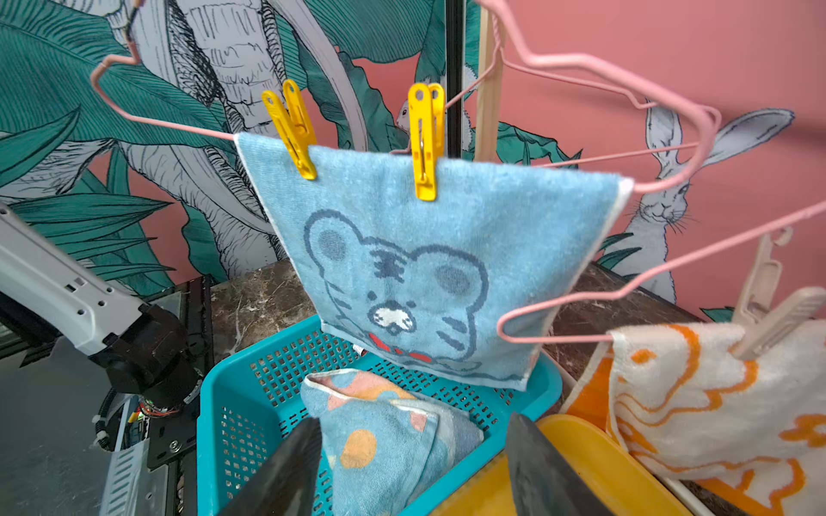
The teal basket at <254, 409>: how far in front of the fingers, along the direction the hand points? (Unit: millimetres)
198 mm

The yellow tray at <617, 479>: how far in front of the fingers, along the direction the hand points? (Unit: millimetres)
109 mm

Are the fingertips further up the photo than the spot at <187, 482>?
yes

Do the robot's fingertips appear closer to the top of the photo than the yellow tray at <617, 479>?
yes

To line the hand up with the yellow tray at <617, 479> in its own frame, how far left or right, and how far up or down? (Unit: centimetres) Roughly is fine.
right: 21 cm, down: 22 cm

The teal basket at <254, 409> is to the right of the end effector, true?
no

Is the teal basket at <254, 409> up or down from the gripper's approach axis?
down

